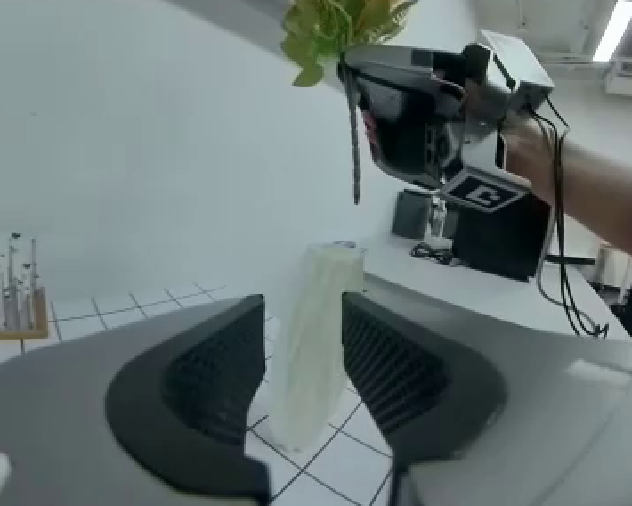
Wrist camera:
(1) Estimate the camera's range to the spot at (323, 13). Reply in plain English.
Solution: Along the camera's viewing axis, the spot at (323, 13) is 18.8 cm out.
(2) In this picture, how far from the camera is the vase at (314, 330)? Reply in plain English.
Solution: The camera is separated from the vase at (314, 330) by 21.8 cm.
(3) what is distance of the spot at (155, 22) to the camera
Reply in plain English.
Solution: From the lens, the spot at (155, 22) is about 33.5 cm away.
(4) Give the 3D distance separating the spot at (323, 13) and the vase at (314, 330). Reply in plain English.
Solution: The distance from the spot at (323, 13) to the vase at (314, 330) is 28.7 cm.
(5) Please report the distance between the lens and the spot at (81, 43). Reply in plain English.
Solution: The camera's distance to the spot at (81, 43) comes out to 26.6 cm.
(6) Find the real distance, not the image one, between the spot at (437, 244) and the spot at (180, 6). Reply in plain English.
Solution: In the real scene, the spot at (437, 244) and the spot at (180, 6) are separated by 132.2 cm, point to point.
